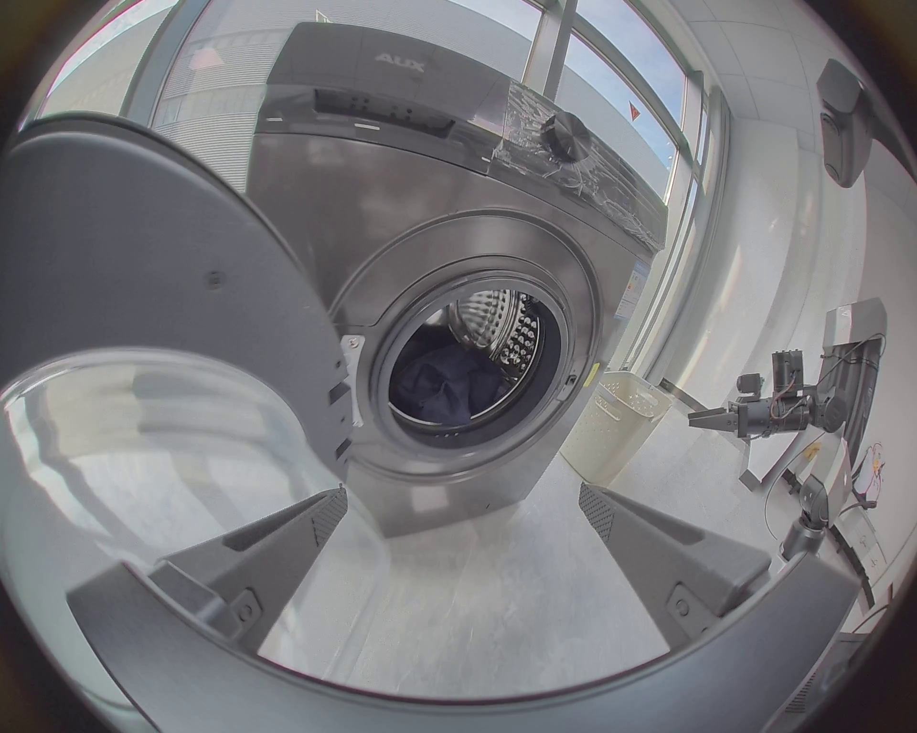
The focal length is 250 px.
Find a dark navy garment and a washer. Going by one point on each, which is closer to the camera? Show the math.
Dark navy garment: pixel (447, 385), depth ≈ 49.5 cm
Washer: pixel (456, 217), depth ≈ 22.0 cm
Comparison: 22.0 < 49.5
Closer to the camera: washer
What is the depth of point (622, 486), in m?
0.828
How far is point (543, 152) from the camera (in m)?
0.198
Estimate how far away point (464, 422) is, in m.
0.481
